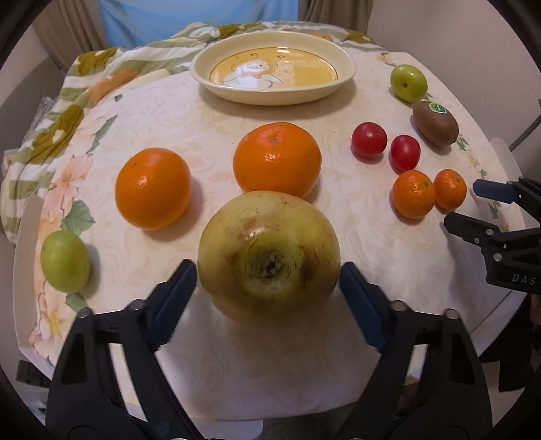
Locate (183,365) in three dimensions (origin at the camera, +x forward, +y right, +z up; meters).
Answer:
(0.100, -0.057, -0.105)

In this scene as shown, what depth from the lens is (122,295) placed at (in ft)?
0.394

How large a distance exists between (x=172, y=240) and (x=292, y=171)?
0.320ft

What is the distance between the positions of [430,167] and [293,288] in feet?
0.631

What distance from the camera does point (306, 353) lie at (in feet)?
0.340

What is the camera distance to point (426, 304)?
10.9 centimetres

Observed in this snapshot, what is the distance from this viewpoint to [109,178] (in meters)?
0.169

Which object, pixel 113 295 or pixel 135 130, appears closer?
pixel 113 295

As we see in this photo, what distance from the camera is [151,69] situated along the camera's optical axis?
0.605m

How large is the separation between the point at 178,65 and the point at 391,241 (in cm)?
84.0

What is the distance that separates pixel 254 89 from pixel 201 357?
20.8 cm

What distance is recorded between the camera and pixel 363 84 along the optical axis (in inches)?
8.78

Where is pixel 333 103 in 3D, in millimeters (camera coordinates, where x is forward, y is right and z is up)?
(201, 71, 114)

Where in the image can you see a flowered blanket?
(50, 128)

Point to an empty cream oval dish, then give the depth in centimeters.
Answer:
(342, 54), 20.9 centimeters

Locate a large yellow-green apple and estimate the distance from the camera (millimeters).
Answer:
[268,252], 77 millimeters

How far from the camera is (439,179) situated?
5.35 inches

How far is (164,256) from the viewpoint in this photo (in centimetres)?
13.5

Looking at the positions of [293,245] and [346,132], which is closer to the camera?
[293,245]

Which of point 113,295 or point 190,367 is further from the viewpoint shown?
point 113,295
